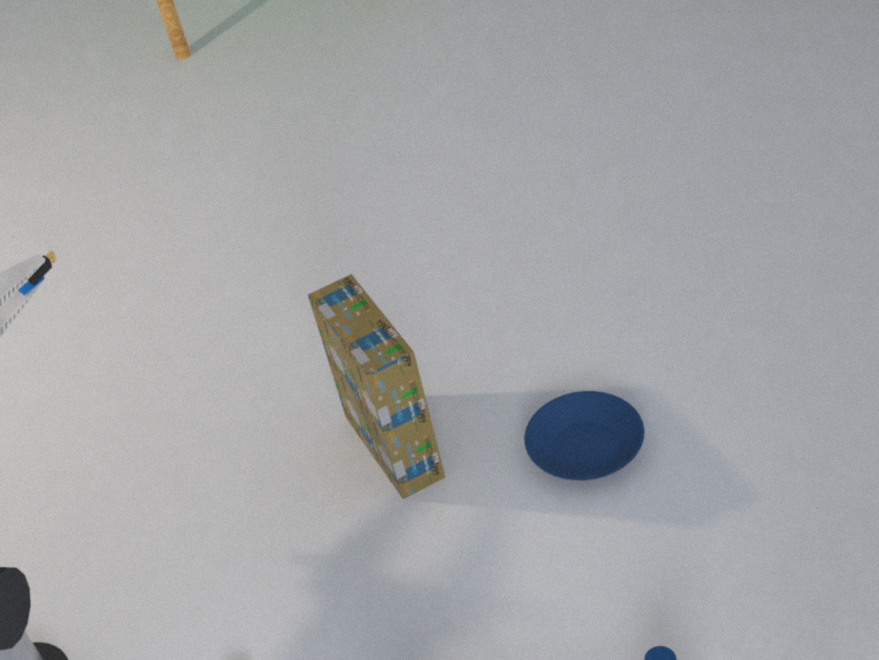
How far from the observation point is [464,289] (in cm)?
191.5

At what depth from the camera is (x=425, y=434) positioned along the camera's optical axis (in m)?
1.612

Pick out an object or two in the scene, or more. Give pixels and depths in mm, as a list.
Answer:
- plug (43, 268): 1553 mm
- box (378, 385): 1532 mm

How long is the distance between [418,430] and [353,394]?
9.8cm

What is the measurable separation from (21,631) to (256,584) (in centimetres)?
27.8

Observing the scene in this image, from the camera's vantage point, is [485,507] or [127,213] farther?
[127,213]

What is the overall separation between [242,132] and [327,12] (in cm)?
36.7

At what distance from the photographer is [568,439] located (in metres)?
1.678

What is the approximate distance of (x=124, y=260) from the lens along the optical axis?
2092 mm

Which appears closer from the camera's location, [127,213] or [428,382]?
[428,382]

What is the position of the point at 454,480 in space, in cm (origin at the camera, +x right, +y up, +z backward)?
(1.8, -18.0, -166.6)

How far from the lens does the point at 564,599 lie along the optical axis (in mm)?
1516

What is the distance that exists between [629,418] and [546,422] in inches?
3.94

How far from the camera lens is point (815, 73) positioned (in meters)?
2.143

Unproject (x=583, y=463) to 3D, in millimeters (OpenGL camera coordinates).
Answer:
(170, -157, -1647)

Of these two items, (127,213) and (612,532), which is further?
(127,213)

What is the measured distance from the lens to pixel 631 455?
1622 mm

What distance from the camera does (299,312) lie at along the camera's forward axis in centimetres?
193.7
